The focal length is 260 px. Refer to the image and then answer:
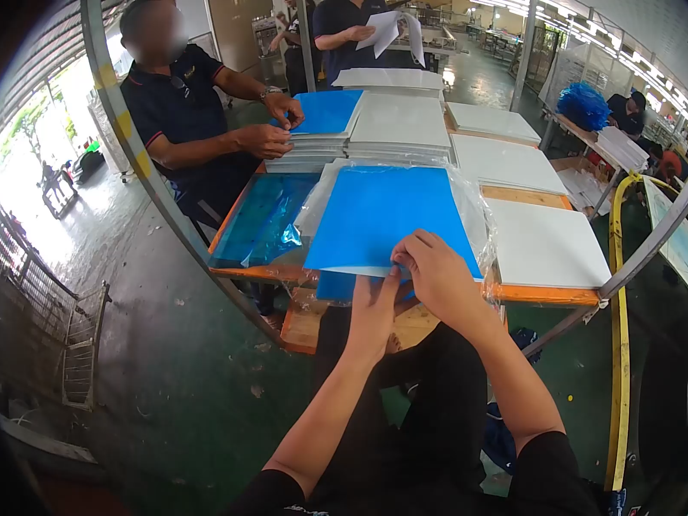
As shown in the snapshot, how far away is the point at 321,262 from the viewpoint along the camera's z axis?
0.356 meters

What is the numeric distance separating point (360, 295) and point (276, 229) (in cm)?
33.4

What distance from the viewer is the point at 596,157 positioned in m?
1.722

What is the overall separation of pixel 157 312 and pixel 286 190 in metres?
1.304

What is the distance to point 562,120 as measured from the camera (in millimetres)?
1161

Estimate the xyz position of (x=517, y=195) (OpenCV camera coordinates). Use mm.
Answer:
(472, -179, 598)

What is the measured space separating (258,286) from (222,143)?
0.597 metres

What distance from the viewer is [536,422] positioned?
0.232 meters

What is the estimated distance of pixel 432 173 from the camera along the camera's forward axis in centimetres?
56.8

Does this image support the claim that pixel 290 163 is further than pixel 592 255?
Yes

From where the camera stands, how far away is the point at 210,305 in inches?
54.34

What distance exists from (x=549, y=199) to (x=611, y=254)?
316mm

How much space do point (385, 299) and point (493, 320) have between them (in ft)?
0.448

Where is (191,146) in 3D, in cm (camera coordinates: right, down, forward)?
(-41.2, -29.3, 56.8)

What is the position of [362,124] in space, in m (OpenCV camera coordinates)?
(0.086, -0.708, 1.275)

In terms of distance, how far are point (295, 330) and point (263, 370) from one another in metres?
0.276

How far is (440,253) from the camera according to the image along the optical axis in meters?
0.290

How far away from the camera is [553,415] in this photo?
0.232m

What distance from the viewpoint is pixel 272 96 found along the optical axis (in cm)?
58.9
